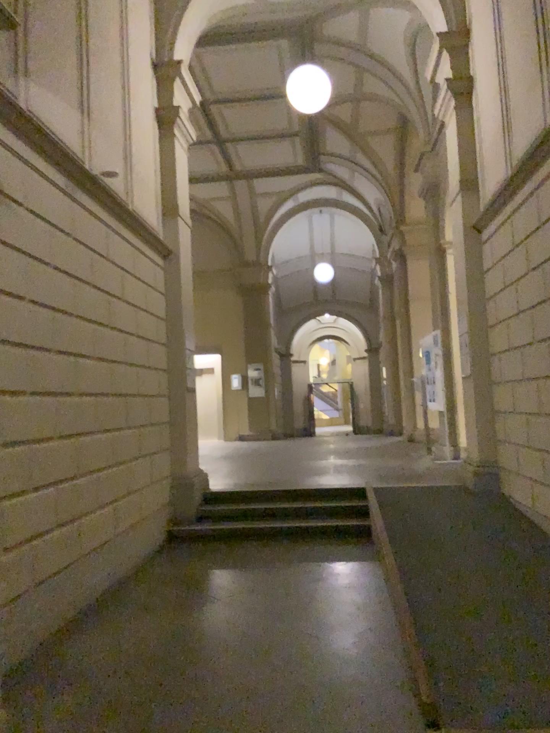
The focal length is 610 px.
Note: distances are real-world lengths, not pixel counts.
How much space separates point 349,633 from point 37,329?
2534 mm

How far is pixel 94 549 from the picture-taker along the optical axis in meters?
4.37

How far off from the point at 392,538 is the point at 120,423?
235 centimetres

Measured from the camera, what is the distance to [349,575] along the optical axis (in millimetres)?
4461

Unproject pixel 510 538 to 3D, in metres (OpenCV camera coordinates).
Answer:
(1.71, 1.30, 4.43)

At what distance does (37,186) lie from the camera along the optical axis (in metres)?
3.74

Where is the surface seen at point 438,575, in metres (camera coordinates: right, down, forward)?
(1.05, 1.38, 3.89)

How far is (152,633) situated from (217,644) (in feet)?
1.46

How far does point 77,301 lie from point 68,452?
1043 mm

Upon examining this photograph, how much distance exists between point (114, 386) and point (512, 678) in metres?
3.40

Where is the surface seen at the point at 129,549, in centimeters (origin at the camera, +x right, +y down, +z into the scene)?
(-118, 156, 499)

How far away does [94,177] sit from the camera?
186 inches

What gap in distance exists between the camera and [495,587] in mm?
3680

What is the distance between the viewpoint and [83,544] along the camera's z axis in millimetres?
4184

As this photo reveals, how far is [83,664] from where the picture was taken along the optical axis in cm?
317

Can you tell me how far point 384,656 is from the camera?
3139 millimetres

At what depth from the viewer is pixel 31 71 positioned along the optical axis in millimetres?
3908
